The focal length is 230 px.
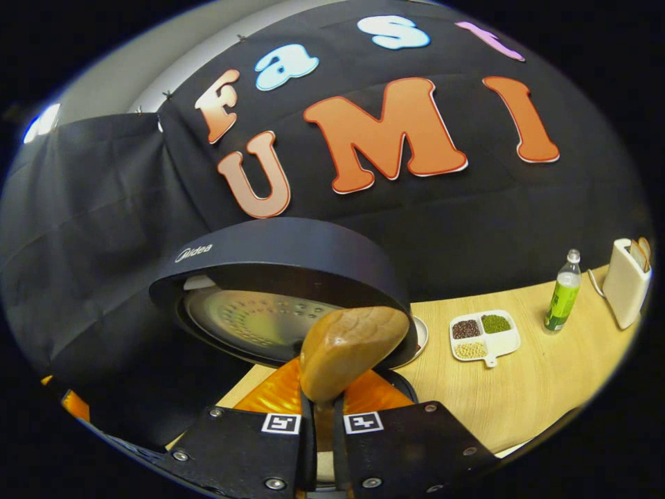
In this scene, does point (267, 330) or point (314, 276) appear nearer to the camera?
point (314, 276)

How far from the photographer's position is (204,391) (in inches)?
25.16

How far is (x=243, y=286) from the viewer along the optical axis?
9.9 centimetres

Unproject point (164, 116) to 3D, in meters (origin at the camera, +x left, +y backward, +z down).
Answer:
(0.838, -0.667, -0.790)

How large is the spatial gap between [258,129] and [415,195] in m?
0.533

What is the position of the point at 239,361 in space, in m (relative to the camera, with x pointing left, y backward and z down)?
(0.416, -0.819, 0.578)

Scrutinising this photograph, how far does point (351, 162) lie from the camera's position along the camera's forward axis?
0.550 meters

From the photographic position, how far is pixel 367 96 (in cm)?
44.4

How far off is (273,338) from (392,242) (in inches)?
19.27

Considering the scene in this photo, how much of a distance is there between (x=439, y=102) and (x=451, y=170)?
21.1 centimetres

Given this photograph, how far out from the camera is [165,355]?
1.895 feet

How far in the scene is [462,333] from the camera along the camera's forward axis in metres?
0.420

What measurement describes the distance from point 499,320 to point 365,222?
47.5 centimetres

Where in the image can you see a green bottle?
(561, 294)

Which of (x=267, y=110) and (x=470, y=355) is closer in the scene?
(x=470, y=355)

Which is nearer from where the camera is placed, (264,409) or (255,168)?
(264,409)

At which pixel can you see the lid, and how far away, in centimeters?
(282, 277), 9.3 centimeters

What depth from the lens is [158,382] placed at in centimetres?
53.0

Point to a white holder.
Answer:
[627,281]

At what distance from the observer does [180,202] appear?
2.480ft
